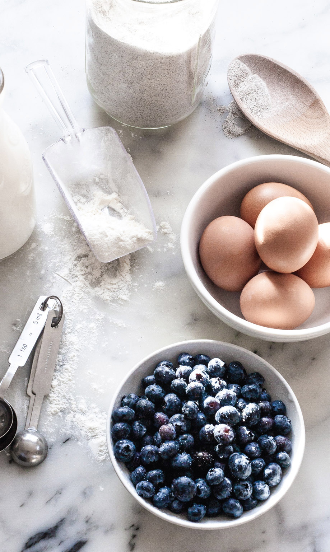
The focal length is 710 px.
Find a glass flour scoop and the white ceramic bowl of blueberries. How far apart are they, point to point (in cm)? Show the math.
Glass flour scoop: pixel (95, 177), depth ≈ 59.0 cm
White ceramic bowl of blueberries: pixel (205, 434), depth ≈ 47.9 cm
Offset in the image plane ≈ 20.7 cm
Depth offset = 59.0 − 47.9 = 11.1 cm
Distance = √(offset in the image plane² + depth offset²) = √(20.7² + 11.1²) = 23.5 cm
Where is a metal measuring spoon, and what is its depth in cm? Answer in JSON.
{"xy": [37, 390], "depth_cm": 52.8}
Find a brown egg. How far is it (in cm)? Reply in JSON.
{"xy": [229, 253], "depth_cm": 51.5}
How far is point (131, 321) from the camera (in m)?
0.555
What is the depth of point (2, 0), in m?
0.630
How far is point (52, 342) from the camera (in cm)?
53.6
